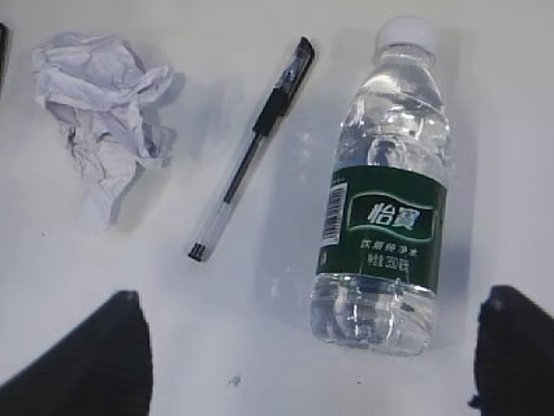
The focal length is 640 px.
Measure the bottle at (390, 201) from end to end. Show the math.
Real span ≈ 17.7 cm
Edge pixels: (366, 348), (420, 18)
Apparent span = sqrt((420 - 366)^2 + (348 - 18)^2) = 334 px
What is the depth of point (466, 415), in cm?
32.0
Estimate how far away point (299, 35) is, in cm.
40.3
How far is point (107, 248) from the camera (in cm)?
37.3
